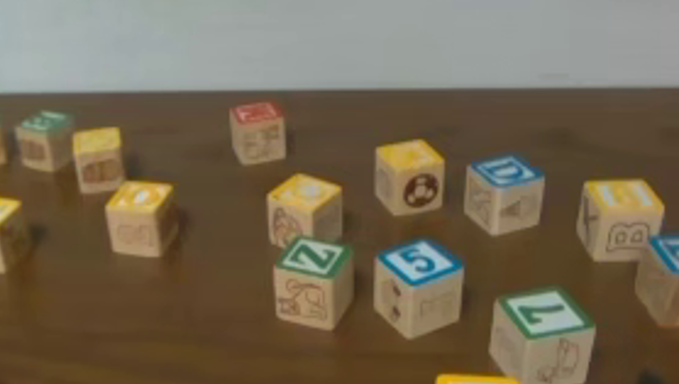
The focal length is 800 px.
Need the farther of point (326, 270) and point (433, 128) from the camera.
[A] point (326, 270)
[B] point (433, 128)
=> B
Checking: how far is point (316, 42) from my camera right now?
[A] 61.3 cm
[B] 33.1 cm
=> A
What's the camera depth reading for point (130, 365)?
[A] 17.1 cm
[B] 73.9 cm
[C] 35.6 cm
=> C
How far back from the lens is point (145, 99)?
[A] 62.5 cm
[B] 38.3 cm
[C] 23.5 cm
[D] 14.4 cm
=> A
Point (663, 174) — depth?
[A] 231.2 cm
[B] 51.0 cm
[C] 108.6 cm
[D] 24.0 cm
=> B
